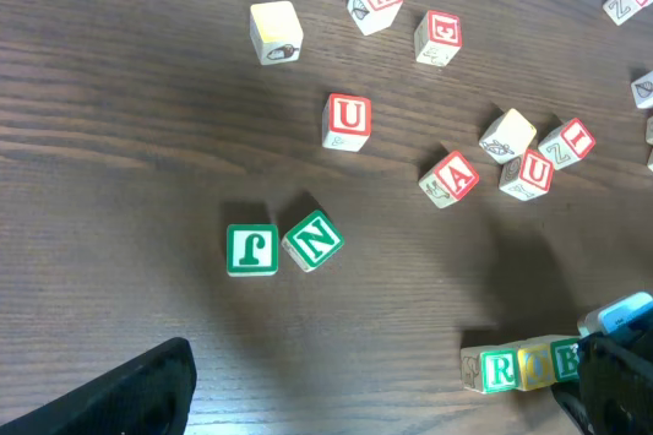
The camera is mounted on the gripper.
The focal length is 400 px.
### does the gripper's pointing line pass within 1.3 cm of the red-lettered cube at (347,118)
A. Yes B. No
B.

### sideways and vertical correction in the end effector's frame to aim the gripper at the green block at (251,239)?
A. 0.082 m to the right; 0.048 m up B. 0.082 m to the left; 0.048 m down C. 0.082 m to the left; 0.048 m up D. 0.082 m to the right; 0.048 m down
B.

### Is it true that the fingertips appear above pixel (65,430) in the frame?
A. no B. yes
B.

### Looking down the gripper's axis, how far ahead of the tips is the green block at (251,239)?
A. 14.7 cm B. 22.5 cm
A.

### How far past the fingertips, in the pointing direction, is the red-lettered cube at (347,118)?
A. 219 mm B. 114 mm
A.

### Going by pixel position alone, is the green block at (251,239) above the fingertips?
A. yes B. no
A.

